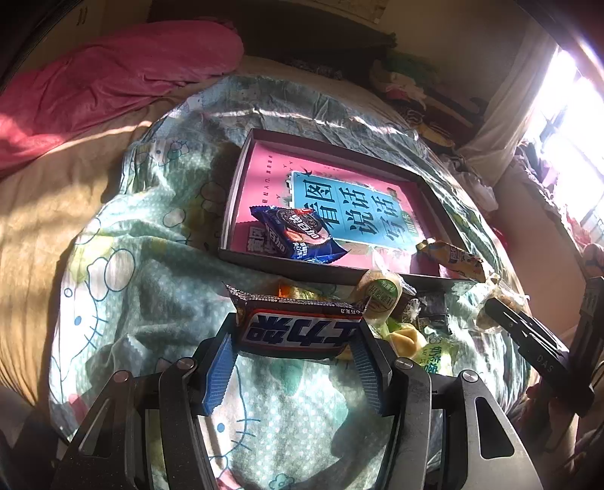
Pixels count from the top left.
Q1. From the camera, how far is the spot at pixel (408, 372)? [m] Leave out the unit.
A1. 0.070

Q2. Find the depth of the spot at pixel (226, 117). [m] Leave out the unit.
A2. 0.363

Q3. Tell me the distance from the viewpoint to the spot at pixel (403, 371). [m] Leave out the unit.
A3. 0.071

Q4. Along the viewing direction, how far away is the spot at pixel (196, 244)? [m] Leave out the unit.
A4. 0.179

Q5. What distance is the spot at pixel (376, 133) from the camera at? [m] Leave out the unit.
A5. 0.552

